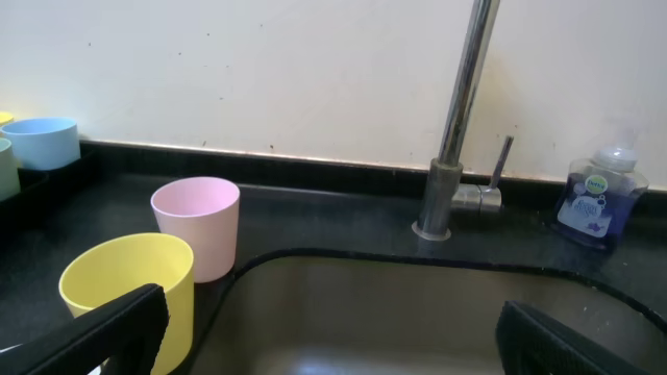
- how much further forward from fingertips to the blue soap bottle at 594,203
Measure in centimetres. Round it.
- Around 27 cm to go.
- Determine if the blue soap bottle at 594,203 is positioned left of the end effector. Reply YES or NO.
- NO
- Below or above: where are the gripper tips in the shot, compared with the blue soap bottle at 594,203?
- In the shot, the gripper tips are below the blue soap bottle at 594,203.
